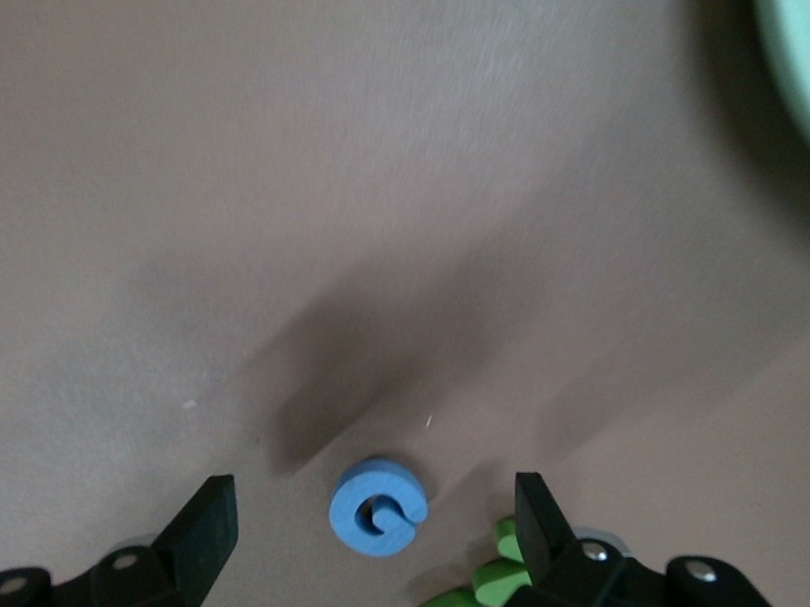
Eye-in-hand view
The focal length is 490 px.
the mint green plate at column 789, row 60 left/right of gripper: right
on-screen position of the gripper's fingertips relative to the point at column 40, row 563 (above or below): above
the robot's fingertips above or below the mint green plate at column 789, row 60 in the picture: below
